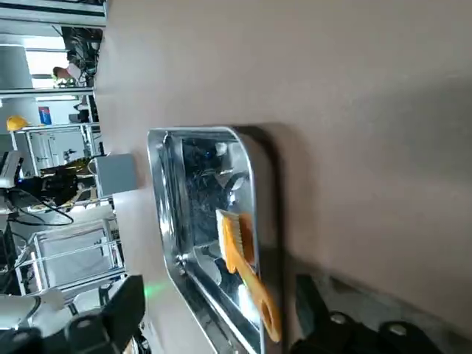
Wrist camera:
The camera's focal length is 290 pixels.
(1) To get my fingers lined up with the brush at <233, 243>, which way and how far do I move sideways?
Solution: Right by 0.2 in
